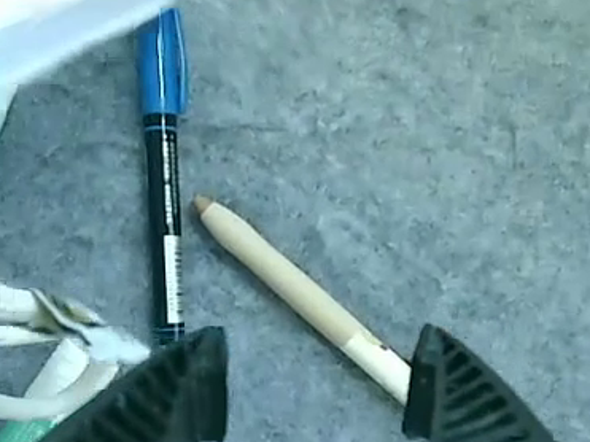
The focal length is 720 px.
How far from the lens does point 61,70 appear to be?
24.2 cm

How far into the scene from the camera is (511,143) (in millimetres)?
254

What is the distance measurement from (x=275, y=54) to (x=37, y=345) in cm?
12.6

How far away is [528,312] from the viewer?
0.25 m

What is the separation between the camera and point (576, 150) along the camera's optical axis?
25.6 centimetres

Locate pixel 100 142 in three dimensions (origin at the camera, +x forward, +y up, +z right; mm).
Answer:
(240, 27, -65)

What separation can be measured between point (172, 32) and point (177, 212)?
6.1 cm

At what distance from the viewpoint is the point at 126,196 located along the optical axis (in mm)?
239

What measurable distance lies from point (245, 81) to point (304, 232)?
0.185ft

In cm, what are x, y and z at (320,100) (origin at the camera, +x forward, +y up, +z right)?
(24.9, 4.2, 0.9)

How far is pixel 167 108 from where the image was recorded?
235 mm

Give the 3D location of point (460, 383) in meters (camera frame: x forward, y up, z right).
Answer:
(0.113, -0.025, 0.026)

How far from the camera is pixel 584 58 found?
26.1 centimetres

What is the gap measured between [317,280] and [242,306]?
0.03 meters

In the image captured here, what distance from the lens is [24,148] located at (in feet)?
0.78

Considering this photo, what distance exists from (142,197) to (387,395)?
0.10m

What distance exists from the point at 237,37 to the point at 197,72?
0.062 feet

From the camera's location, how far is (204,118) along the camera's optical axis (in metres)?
0.24
